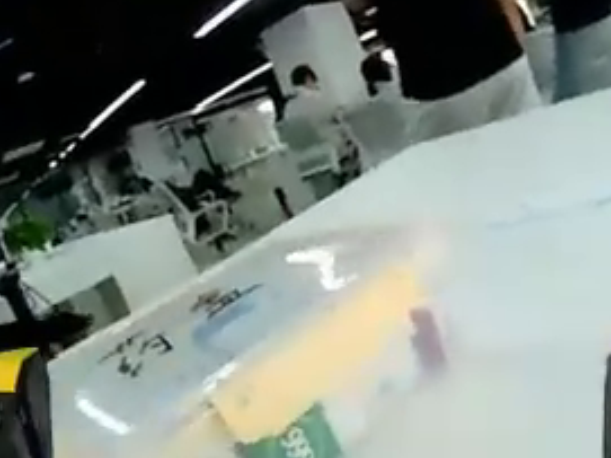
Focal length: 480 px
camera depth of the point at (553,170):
54 cm
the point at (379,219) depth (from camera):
67 cm
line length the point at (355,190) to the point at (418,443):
75 cm
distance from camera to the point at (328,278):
26 cm
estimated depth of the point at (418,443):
23 cm
